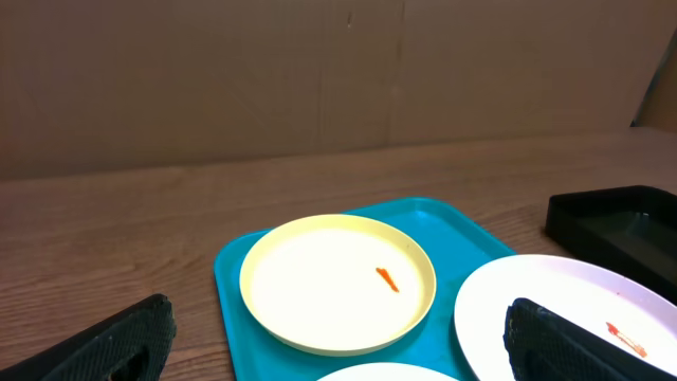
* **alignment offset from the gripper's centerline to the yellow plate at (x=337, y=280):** 0.1 cm to the left; 15.8 cm down
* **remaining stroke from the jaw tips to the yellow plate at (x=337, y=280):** 19.7 cm
